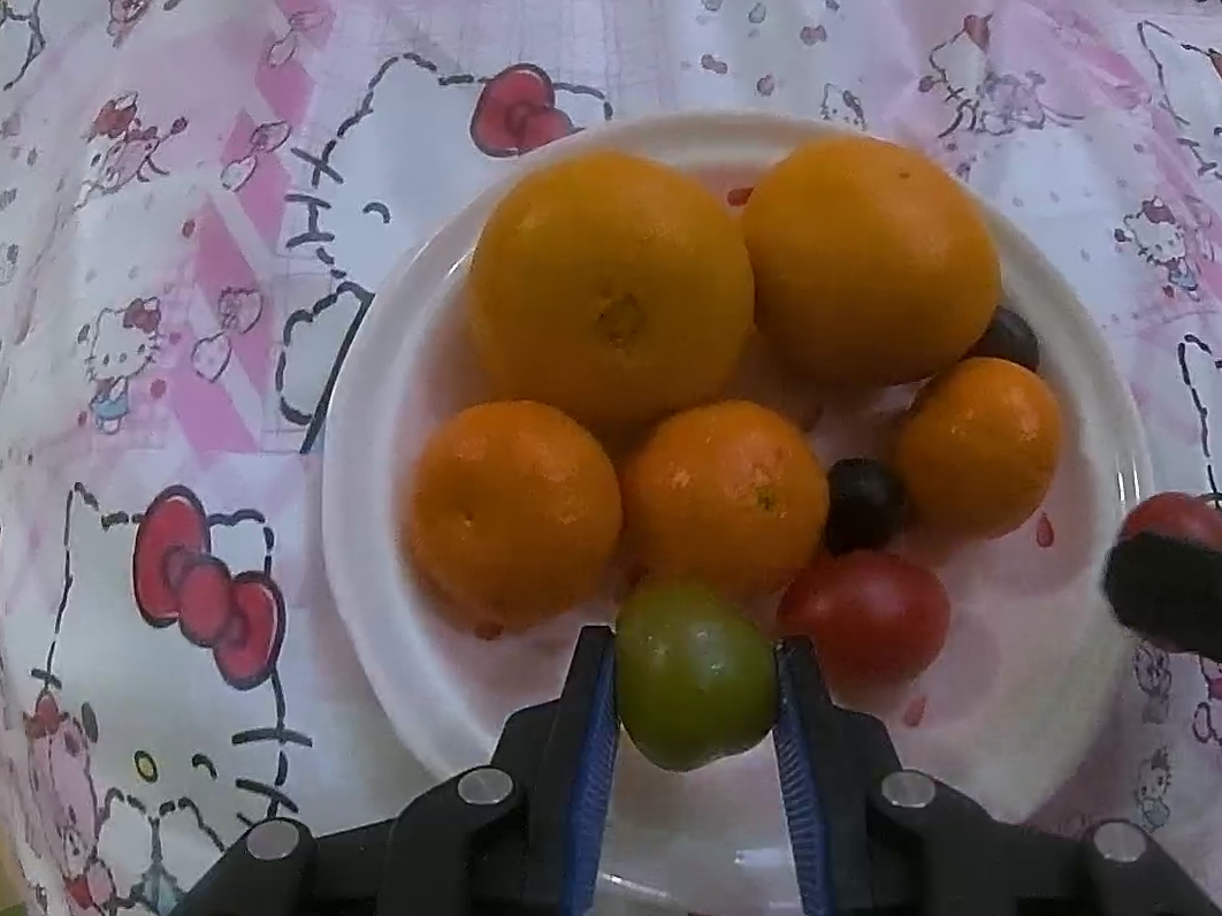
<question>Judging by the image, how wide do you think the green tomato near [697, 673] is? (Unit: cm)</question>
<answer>2.5 cm</answer>
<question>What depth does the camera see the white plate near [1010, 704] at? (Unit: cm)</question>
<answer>14.7 cm</answer>
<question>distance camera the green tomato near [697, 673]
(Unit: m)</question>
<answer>0.106 m</answer>
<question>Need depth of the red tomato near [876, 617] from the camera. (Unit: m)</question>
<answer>0.142 m</answer>
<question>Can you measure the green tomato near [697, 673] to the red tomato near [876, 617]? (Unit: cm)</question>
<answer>5.2 cm</answer>
